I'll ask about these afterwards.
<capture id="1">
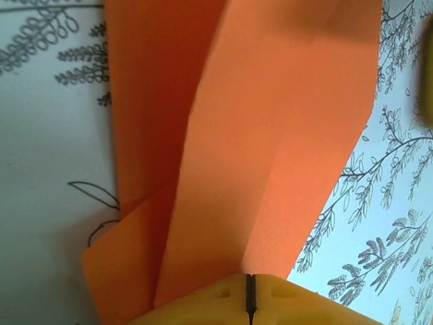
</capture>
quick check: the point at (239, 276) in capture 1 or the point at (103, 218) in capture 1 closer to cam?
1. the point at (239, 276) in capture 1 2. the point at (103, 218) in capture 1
2

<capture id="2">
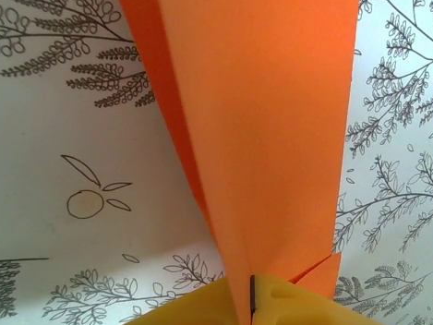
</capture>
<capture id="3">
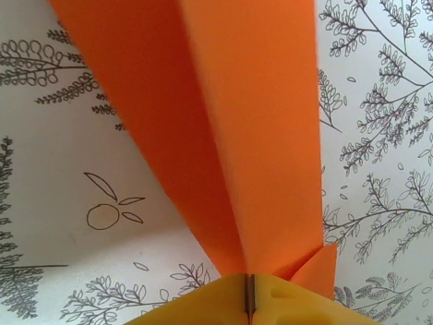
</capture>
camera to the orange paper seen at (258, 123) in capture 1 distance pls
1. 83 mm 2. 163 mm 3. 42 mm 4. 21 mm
1

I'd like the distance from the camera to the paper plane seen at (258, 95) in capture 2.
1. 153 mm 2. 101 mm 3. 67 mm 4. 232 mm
2

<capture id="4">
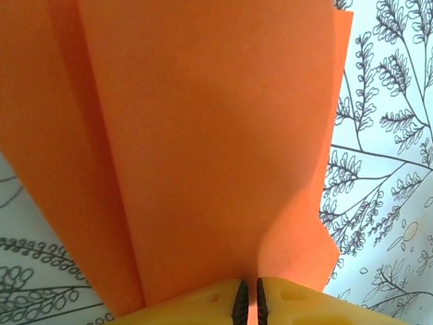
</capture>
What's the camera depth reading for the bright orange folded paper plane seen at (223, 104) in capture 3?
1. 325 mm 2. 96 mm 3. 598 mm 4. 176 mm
2

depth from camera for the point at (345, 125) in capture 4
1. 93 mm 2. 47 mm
1

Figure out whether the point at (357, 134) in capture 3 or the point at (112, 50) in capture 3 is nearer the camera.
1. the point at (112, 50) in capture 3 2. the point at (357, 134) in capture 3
1

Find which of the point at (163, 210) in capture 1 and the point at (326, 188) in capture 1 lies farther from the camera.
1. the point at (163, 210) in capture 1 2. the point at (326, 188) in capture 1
2

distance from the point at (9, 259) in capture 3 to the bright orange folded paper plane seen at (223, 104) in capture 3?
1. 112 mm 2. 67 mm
2

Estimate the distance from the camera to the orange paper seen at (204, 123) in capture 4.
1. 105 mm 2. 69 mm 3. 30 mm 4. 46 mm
2

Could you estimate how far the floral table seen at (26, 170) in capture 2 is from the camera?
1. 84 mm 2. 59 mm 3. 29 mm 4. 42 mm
1

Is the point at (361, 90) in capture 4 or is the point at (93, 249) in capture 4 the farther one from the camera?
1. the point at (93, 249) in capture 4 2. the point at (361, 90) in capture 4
2

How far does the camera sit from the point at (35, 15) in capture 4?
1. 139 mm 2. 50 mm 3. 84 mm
2

